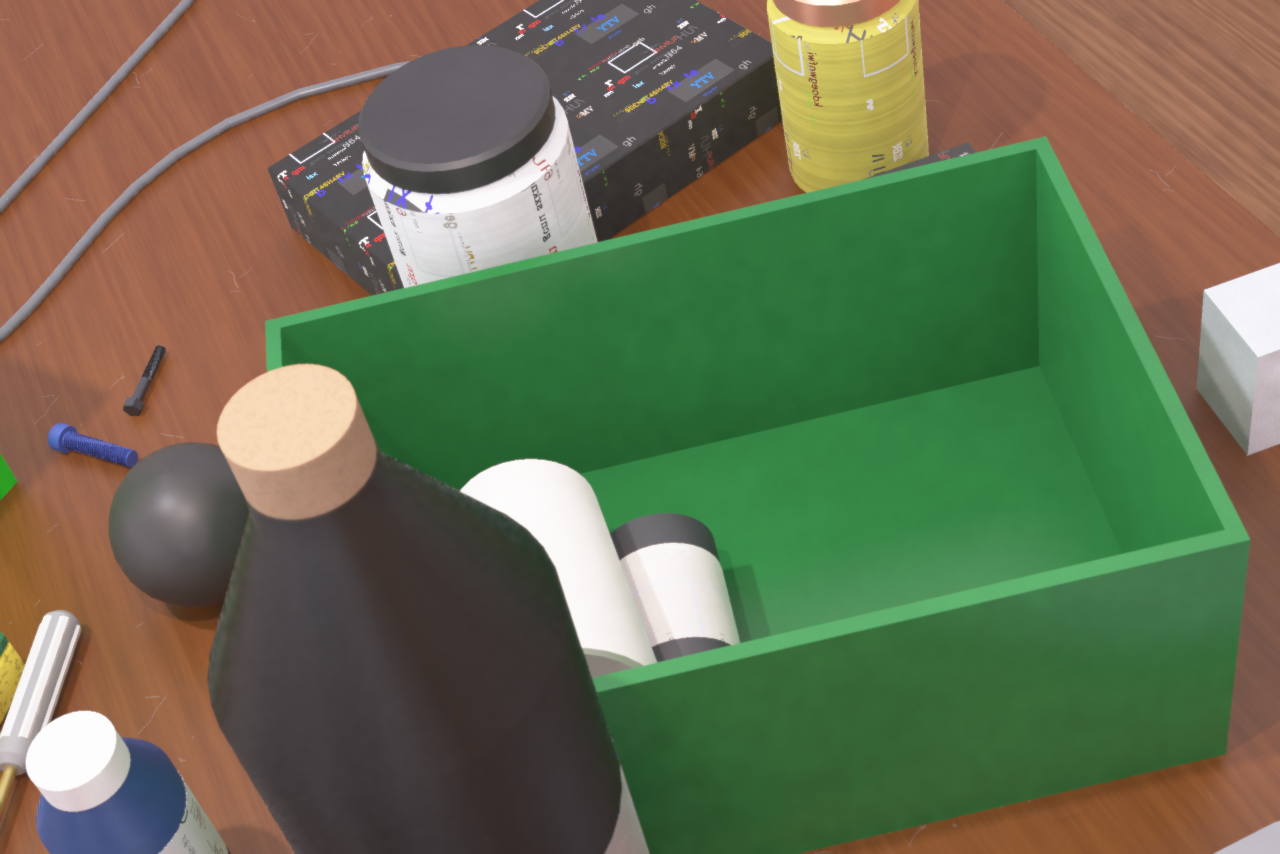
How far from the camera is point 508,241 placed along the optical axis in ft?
2.37

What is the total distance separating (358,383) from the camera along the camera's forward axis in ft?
2.39

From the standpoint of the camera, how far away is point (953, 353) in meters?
0.77

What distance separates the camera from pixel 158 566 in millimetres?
732

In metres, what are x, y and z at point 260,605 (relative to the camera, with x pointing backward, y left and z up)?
(-0.414, 0.083, -0.039)

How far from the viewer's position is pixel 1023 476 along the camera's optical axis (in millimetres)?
745

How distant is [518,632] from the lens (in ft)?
1.41

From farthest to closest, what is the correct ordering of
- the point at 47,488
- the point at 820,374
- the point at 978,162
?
the point at 47,488, the point at 820,374, the point at 978,162

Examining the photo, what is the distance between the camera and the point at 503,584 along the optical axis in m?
0.43

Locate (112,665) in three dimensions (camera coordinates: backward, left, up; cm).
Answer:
(-76.2, 21.4, -9.7)

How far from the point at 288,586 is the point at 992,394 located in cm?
43.4

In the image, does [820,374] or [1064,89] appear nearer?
[820,374]

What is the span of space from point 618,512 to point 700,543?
0.07 metres

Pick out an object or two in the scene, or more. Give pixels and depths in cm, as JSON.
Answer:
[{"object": "bottle", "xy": [112, 794], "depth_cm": 61.2}, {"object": "bolt", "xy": [138, 395], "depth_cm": 85.9}]

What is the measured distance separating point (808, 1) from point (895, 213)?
13.0cm

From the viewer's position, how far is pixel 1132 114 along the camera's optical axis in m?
0.88

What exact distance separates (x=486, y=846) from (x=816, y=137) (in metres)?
0.47

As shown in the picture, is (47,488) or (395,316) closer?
(395,316)
